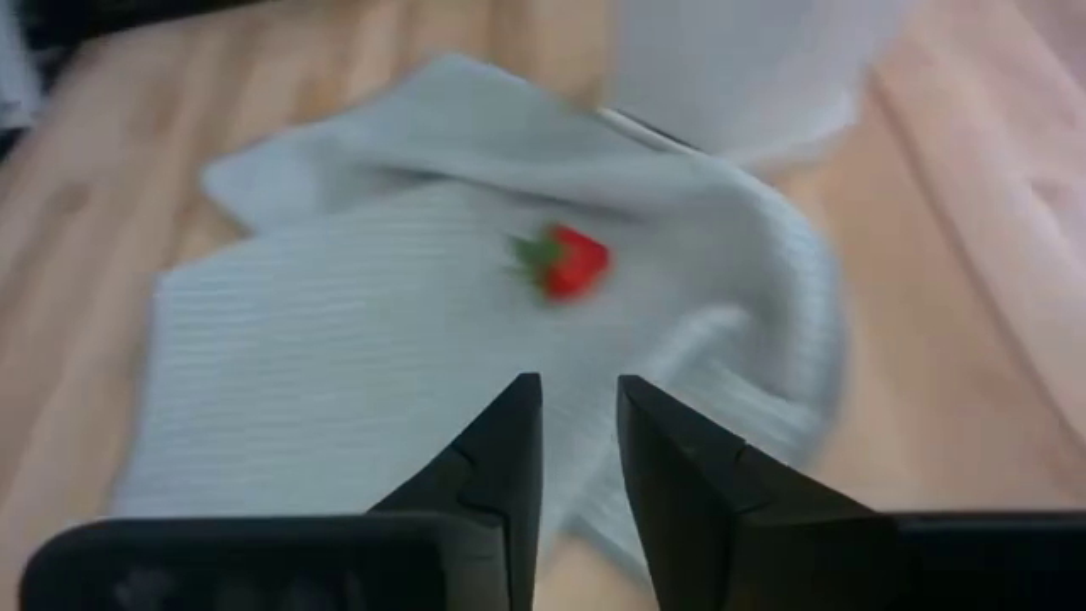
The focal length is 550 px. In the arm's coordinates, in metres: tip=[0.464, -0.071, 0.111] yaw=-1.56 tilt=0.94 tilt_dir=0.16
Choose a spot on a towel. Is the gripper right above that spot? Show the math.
Towel: at (391, 355)
Going straight down, the gripper lands at: (629, 514)
Gap right in the picture: about -0.103 m
Gap up in the picture: about 0.072 m
Picture right, in the arm's axes = (cos(yaw), sin(yaw)) = (cos(-1.56), sin(-1.56)) = (0.011, -1.000)
Picture up, in the arm's axes = (-sin(yaw), cos(yaw)) = (1.000, 0.011)
Move = gap right * picture right + gap up * picture up = -0.103 * (0.011, -1.000) + 0.072 * (1.000, 0.011) = (0.071, 0.104) m
Goal = tip + move = (0.464, -0.071) + (0.071, 0.104) = (0.535, 0.033) m
Length of the move = sqrt(0.071^2 + 0.104^2) = 0.126 m
Lined up (within 0.02 m)? 0.126 >= 0.02, so no
